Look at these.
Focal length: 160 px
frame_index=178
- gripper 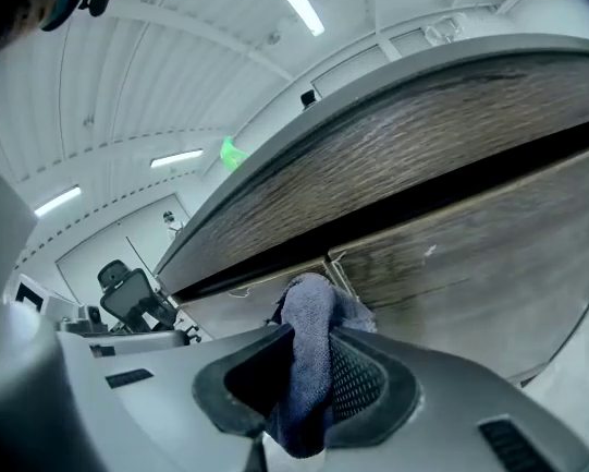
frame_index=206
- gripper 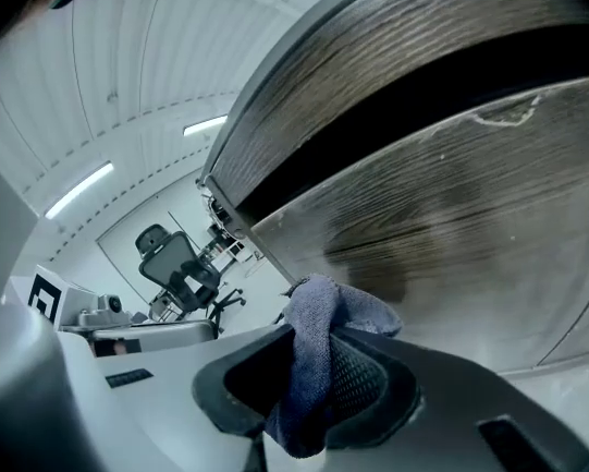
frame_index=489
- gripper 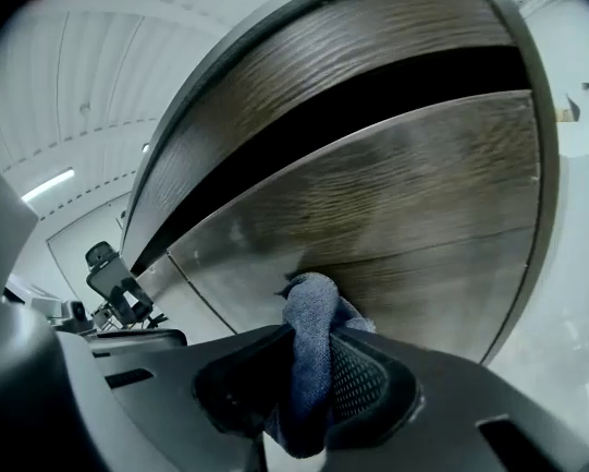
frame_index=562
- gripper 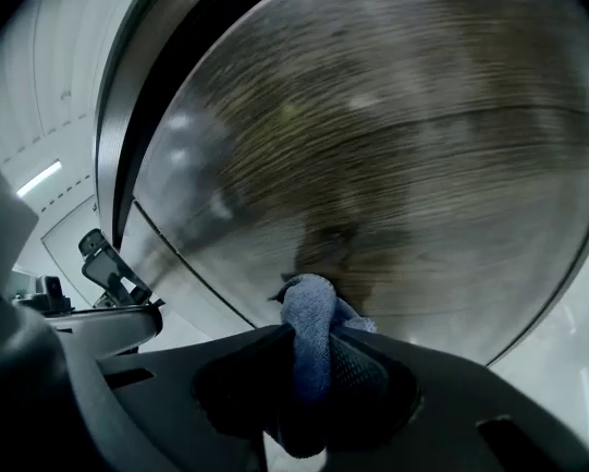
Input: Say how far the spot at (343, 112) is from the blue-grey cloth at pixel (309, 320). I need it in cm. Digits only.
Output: 10.5
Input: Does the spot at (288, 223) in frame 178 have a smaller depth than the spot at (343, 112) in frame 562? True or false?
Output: false
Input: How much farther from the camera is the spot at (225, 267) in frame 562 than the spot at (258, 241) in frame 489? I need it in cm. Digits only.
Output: 2.1
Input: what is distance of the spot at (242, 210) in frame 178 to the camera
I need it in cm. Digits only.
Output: 13.1
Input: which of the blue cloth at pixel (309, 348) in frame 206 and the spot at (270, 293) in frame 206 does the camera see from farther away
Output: spot at (270, 293) in frame 206
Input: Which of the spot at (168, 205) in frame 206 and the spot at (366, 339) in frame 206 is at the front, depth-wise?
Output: spot at (366, 339) in frame 206
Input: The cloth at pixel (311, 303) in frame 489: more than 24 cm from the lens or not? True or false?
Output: false
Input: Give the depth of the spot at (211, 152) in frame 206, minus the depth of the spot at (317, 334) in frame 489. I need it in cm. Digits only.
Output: 7.4
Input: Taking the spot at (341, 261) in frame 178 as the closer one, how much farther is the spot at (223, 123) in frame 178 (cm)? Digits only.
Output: 309.4
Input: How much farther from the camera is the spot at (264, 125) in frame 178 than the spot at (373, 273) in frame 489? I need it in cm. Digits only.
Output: 333.9
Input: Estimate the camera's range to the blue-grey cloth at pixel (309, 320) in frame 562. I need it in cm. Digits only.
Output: 9.0
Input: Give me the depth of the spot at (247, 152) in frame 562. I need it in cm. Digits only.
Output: 7.4
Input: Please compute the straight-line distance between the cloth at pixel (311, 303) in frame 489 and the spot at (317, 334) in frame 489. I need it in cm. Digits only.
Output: 1.9
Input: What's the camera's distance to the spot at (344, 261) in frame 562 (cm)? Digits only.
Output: 9.8
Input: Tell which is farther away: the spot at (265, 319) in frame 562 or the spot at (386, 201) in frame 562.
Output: spot at (265, 319) in frame 562
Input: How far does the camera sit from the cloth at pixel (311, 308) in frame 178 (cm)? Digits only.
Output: 9.6
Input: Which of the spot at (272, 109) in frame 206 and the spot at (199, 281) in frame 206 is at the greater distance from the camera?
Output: spot at (199, 281) in frame 206
